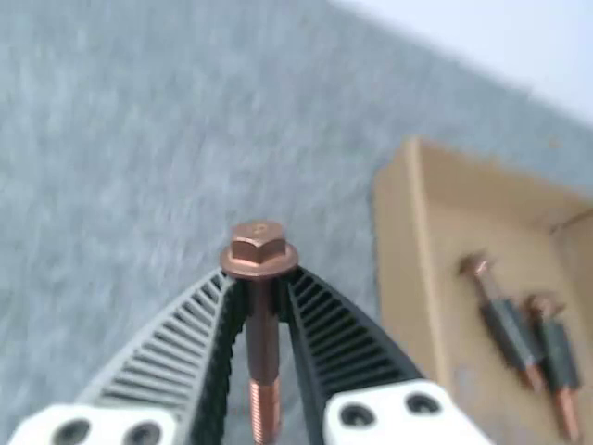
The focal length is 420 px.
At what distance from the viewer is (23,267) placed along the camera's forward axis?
6.10 inches

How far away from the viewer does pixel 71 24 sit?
0.699ft

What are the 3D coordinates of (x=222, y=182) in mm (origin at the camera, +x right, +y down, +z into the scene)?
(-34, -21, 198)

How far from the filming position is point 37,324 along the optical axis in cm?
14.8

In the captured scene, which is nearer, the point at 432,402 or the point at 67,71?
the point at 432,402

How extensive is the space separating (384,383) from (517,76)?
12.50 inches

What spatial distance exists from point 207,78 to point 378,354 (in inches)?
7.23

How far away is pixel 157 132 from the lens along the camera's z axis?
20.0 cm

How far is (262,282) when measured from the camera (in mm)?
116

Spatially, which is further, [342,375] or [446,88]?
[446,88]

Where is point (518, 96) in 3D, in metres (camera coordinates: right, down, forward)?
(0.166, -0.096, 0.311)

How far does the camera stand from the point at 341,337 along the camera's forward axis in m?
0.096

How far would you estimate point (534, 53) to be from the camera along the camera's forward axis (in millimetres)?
338

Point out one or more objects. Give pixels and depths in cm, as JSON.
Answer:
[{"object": "copper bolt", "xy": [262, 324], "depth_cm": 12.1}]

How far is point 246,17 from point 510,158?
19.1 centimetres

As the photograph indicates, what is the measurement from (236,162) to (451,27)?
0.739 ft

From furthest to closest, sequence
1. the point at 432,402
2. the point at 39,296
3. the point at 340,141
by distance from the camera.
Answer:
the point at 340,141
the point at 39,296
the point at 432,402

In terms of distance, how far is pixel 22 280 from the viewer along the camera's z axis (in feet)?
0.501
